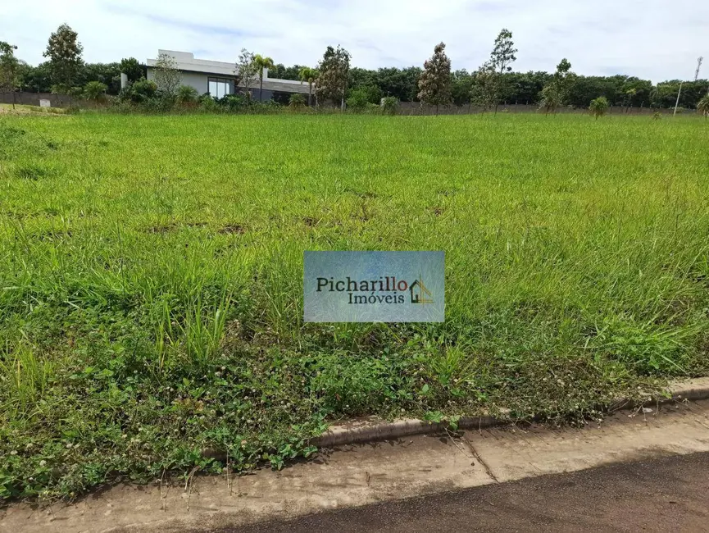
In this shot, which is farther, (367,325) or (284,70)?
(284,70)

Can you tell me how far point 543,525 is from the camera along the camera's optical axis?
1.91 metres

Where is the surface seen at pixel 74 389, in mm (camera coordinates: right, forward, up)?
(-1447, 2363, -638)

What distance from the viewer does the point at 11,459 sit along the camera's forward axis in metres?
1.95

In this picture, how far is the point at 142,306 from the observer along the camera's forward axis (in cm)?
294

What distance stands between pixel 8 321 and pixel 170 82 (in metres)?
33.3

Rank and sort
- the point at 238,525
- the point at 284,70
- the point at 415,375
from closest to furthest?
the point at 238,525, the point at 415,375, the point at 284,70

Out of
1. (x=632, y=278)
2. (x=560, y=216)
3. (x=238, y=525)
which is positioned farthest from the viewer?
(x=560, y=216)

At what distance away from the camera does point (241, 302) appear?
3.09 meters

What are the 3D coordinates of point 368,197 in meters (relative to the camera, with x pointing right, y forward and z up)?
(0.20, 6.55, 0.99)

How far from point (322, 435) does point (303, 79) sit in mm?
52044

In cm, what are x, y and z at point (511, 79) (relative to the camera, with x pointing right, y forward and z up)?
(1886, 5500, 2256)

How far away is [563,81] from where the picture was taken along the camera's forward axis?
35.8 m

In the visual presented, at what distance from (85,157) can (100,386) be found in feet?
24.7

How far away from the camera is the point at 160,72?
31641 mm

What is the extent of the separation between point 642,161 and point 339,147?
661 centimetres

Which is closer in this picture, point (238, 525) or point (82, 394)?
point (238, 525)

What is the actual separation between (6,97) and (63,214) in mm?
44705

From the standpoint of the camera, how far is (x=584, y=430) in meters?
2.52

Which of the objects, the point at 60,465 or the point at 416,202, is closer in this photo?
the point at 60,465

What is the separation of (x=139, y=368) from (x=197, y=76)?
4657 centimetres

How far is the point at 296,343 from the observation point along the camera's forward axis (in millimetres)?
2828

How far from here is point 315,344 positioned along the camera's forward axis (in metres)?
2.84
